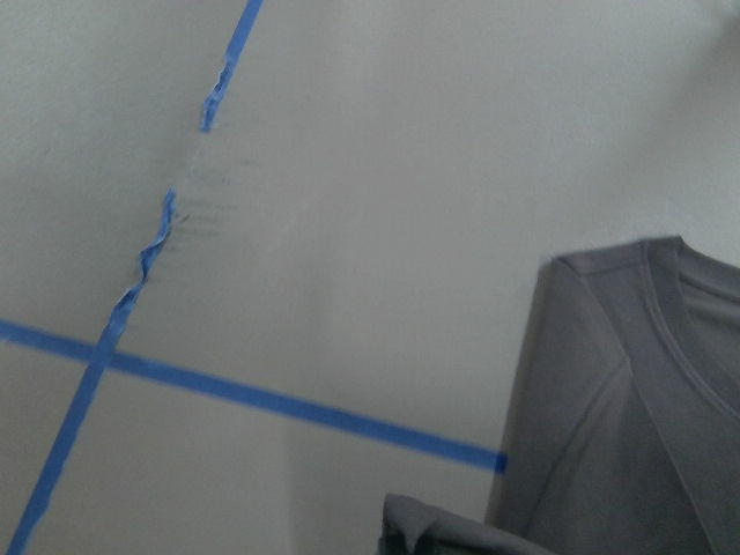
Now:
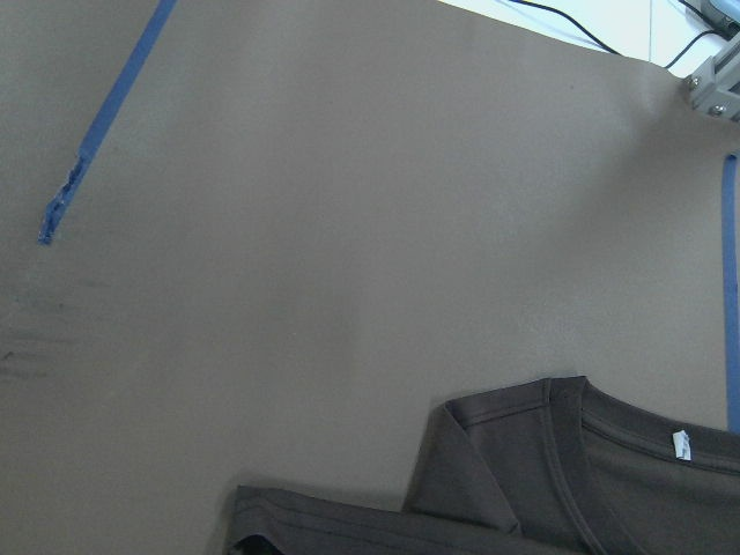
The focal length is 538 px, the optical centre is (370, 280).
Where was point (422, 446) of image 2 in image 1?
[536, 294]
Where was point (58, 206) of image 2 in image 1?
[212, 101]
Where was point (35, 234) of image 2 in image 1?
[196, 123]
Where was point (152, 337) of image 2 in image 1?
[299, 204]
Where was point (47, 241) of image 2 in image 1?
[207, 129]
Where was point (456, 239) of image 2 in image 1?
[555, 124]
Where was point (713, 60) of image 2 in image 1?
out of view
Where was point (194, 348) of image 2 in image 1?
[335, 213]
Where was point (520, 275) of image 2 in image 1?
[616, 154]
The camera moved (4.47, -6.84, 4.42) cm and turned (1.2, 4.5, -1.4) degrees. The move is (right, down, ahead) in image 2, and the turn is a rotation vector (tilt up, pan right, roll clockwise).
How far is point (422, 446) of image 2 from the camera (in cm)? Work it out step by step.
Same point in image 1: (536, 294)
Lens distortion: small
Without the rotation = (536, 294) rotated by (-1.2, -4.5, 1.4) degrees = (490, 308)
Disparity in y = 308 - 446 = -138 px
Pixels from centre = 308 - 280 = 28 px
Depth = (focal length * move down - pixels from centre * move ahead) / disparity = (538 * (-6.84) - 28 * 4.42) / (-138) = (-3679.92 - 123.76) / (-138) = -3803.68 / (-138) = 27.6 cm
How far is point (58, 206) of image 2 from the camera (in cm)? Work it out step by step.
Same point in image 1: (212, 101)
Lens distortion: small
Without the rotation = (212, 101) rotated by (-1.2, -4.5, 1.4) degrees = (171, 105)
Disparity in x = 171 - 58 = 113 px
Pixels from centre = 171 - 370 = -199 px
Depth = (focal length * move right - pixels from centre * move ahead) / disparity = (538 * 4.47 - (-199) * 4.42) / 113 = (2404.86 - (-879.58)) / 113 = 3284.44 / 113 = 29.1 cm
